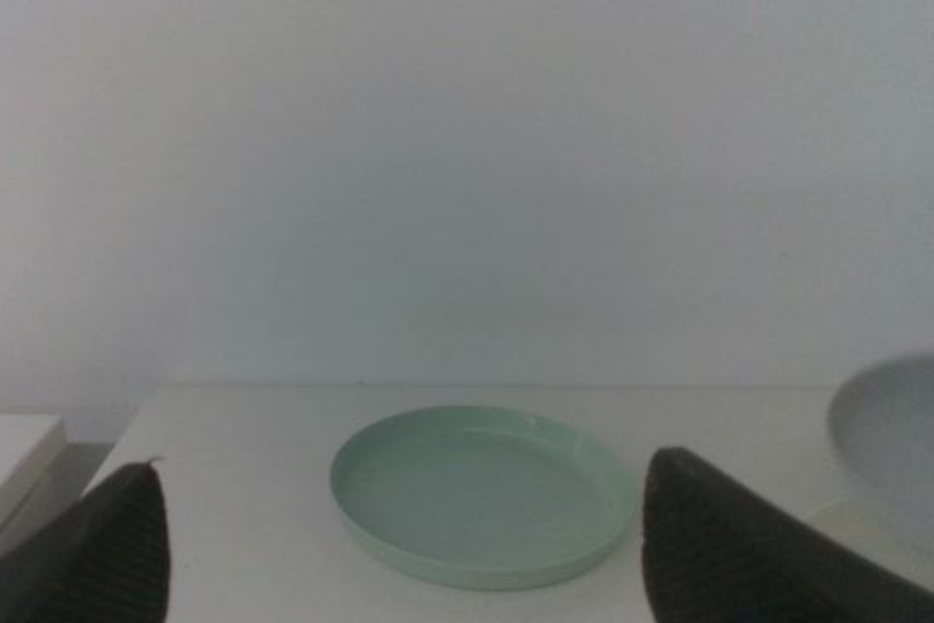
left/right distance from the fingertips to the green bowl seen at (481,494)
right 6.1 cm
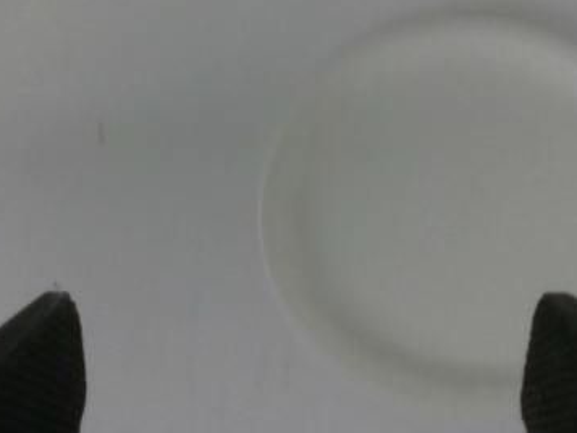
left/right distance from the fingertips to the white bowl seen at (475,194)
right 9.0 cm
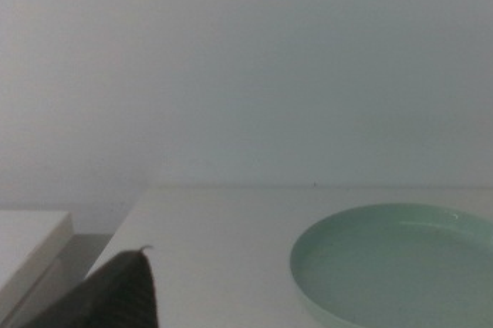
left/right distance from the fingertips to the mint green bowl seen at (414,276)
right 6.1 cm
